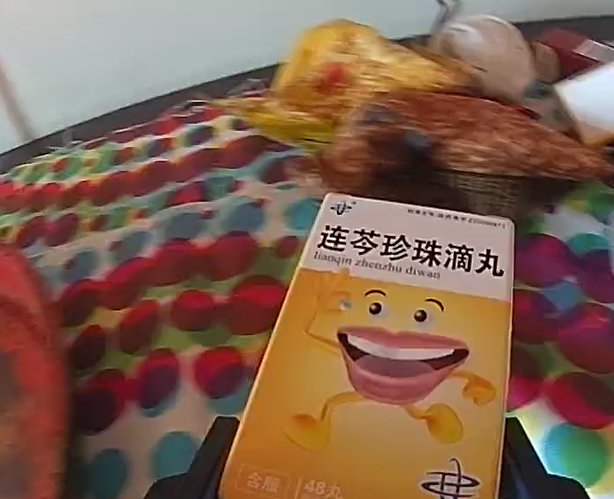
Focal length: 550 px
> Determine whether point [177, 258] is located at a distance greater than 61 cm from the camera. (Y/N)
N
